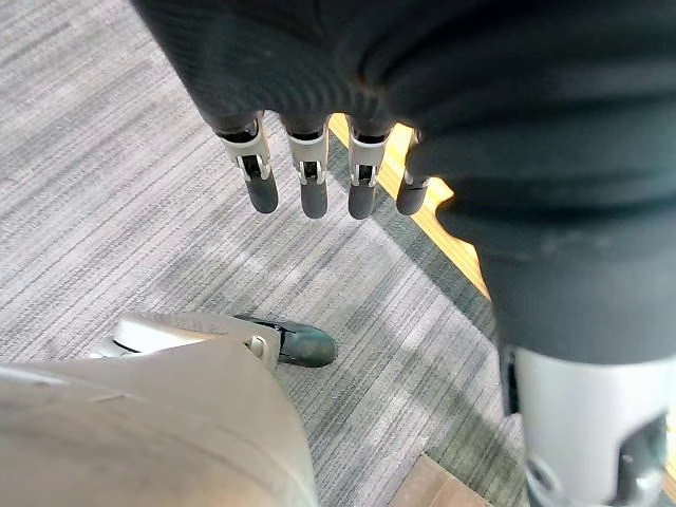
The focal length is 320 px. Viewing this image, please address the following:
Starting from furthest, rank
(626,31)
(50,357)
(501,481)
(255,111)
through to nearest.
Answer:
(501,481), (50,357), (255,111), (626,31)

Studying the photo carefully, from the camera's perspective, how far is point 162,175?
1.622 ft

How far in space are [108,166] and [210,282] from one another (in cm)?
23.2

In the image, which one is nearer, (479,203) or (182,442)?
(479,203)

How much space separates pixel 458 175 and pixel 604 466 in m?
0.051

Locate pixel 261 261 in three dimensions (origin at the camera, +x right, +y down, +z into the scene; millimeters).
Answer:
(-134, -2, 504)

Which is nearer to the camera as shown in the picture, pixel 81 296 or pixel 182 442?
pixel 182 442

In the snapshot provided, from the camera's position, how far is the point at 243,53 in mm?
66

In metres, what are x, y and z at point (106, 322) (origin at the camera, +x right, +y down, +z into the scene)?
(-0.338, 0.085, 0.450)

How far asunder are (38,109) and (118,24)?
0.188 m

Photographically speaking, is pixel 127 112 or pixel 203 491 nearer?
pixel 203 491

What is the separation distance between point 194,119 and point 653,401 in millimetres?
614

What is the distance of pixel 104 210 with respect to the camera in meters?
0.470

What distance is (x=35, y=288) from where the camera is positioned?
436 mm

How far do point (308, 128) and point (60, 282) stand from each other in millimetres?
507

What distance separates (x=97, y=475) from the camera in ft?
0.261

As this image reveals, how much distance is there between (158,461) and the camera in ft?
0.302

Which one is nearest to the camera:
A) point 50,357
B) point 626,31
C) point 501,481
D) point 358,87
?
point 626,31

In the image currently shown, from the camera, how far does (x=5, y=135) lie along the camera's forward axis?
452 millimetres

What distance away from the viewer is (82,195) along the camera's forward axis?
0.466 meters

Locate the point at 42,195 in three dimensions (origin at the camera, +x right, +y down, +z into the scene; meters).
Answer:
(-0.434, -0.095, 0.454)

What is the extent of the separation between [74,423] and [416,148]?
0.120 m

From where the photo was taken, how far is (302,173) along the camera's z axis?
16.3 centimetres
